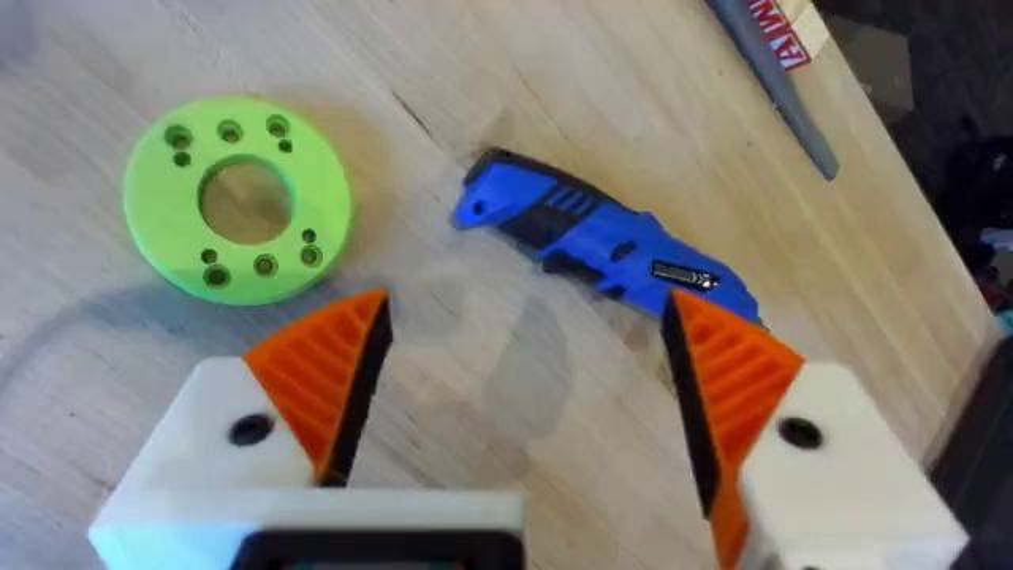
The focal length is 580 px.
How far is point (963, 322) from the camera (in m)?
0.55
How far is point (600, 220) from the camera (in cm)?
29.4
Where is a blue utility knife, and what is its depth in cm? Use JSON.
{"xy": [682, 277], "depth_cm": 30.3}
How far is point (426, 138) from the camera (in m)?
0.30
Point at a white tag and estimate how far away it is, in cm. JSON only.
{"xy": [785, 24], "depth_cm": 40.2}
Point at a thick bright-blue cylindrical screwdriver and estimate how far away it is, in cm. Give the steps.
Pixel: (594, 246)
Opposite edges: (593, 287), (631, 210)
Size in the image = sqrt((631 - 593)**2 + (287 - 210)**2) = 86 px
Actual size ~ 4.5 cm
Distance = focal length * actual size / size in the image = 580 * 4.5 / 86 = 30.3 cm
